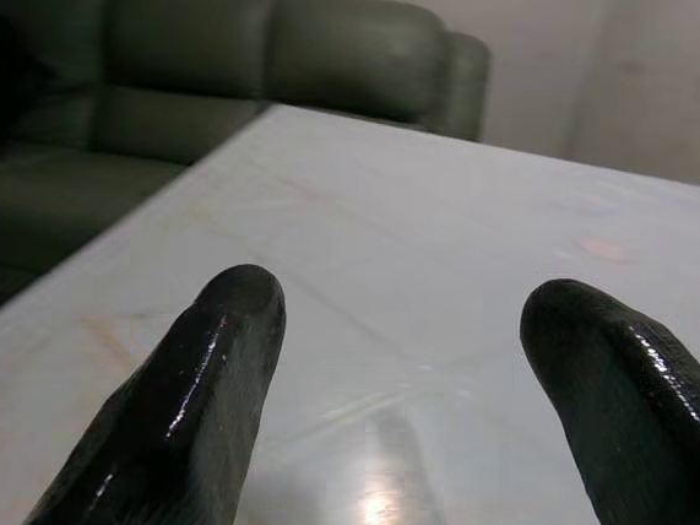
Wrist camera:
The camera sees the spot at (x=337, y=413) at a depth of 23.1 centimeters.
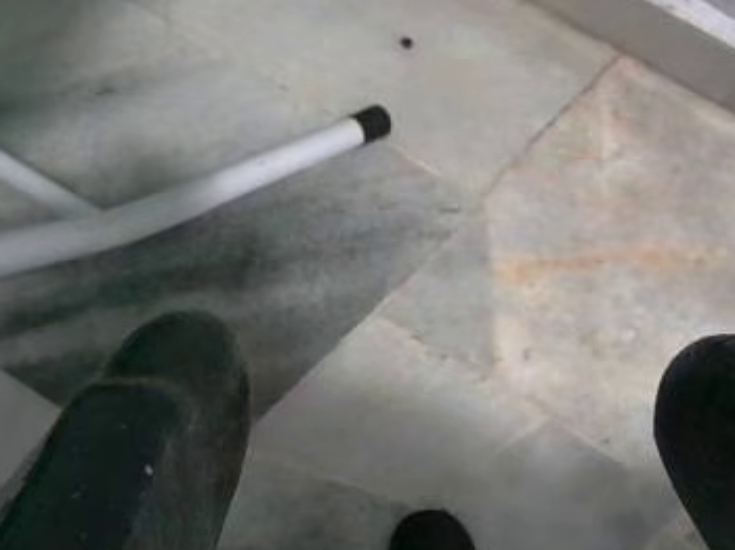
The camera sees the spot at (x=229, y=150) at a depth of 74.2 centimeters.
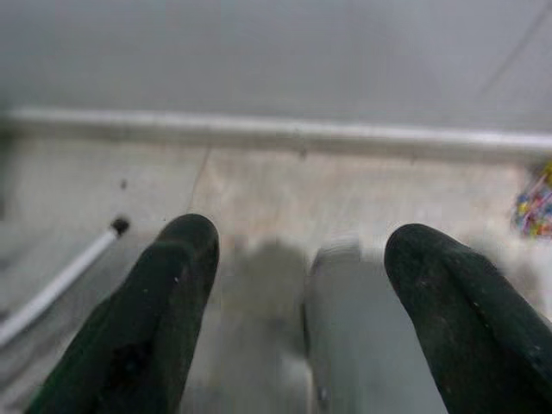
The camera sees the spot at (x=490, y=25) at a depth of 34.2 centimeters.
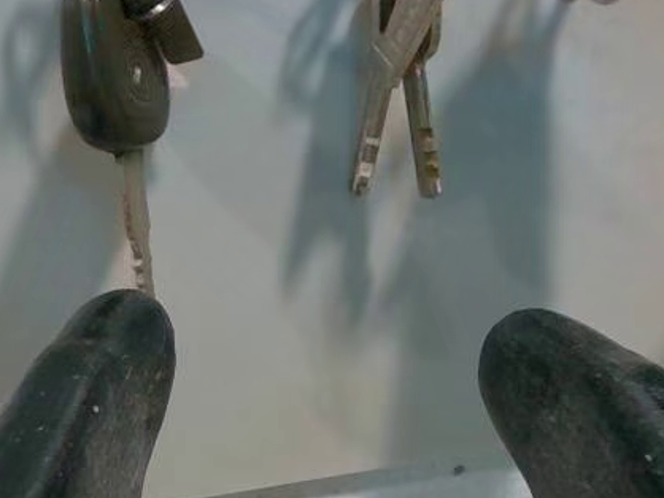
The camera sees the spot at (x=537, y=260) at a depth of 20.7 centimeters.
